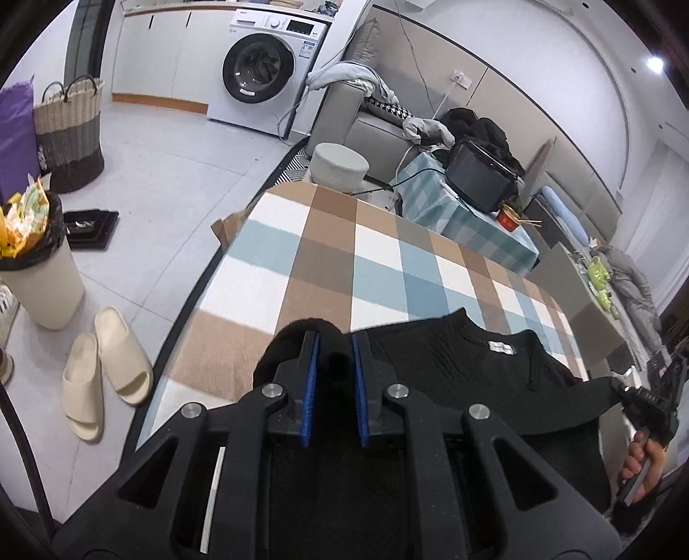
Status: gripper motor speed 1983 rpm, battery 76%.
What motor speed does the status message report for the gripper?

1983 rpm.

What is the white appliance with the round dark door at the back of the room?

It is a front-loading washing machine.

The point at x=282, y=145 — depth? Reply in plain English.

In camera coordinates, the point at x=282, y=145 has a depth of 1.798 m.

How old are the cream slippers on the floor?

I can't tell their age from a photo.

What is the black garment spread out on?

A table with a checked covering.

